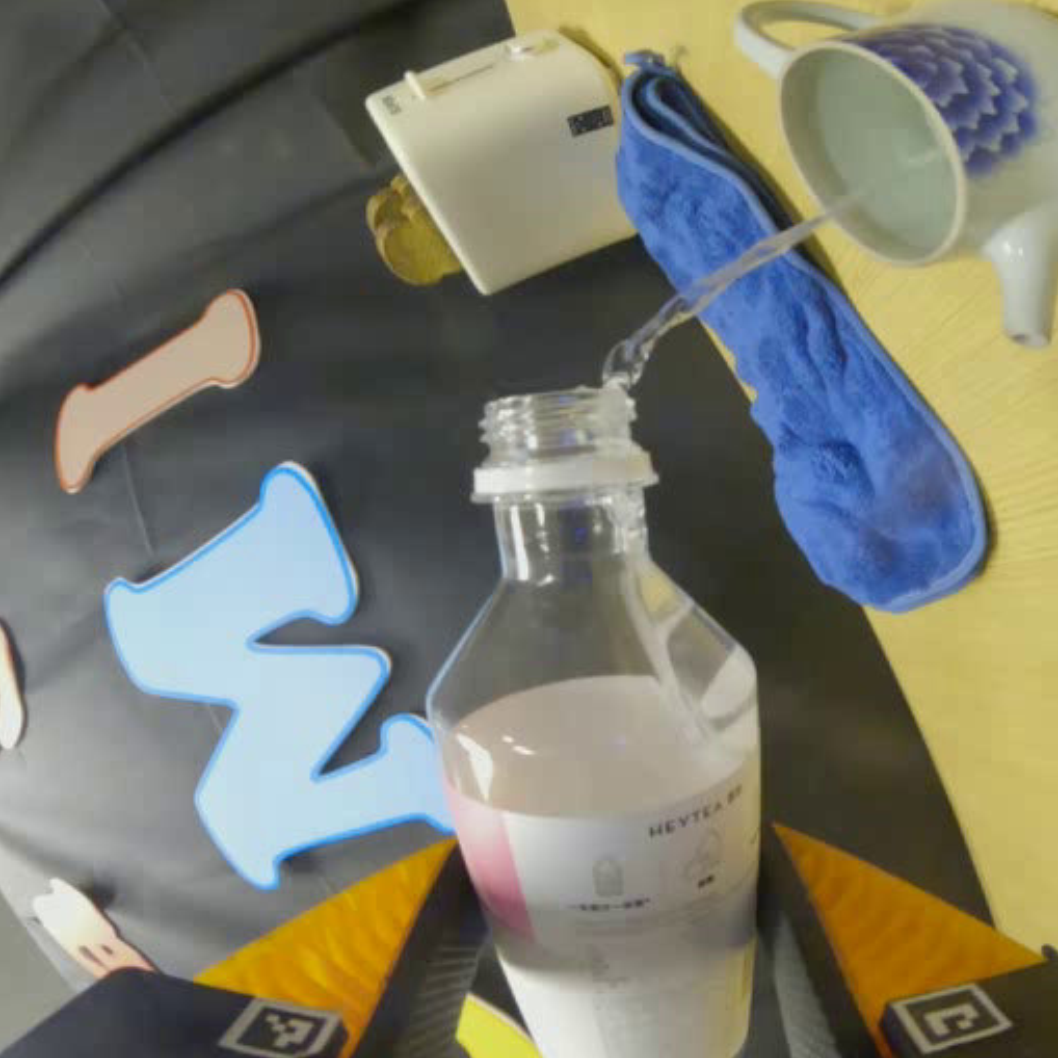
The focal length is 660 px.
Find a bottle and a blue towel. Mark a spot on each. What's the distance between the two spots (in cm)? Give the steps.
Bottle: pixel (597, 686), depth ≈ 10.0 cm
Blue towel: pixel (884, 516), depth ≈ 32.6 cm
Offset across the image ≈ 15.7 cm
Depth offset = 32.6 - 10.0 = 22.6 cm
Distance = √(offset across the image² + depth offset²) = √(15.7² + 22.6²) = 27.5 cm
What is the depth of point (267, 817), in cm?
58.6
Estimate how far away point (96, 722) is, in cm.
60.7
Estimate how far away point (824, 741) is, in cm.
54.8
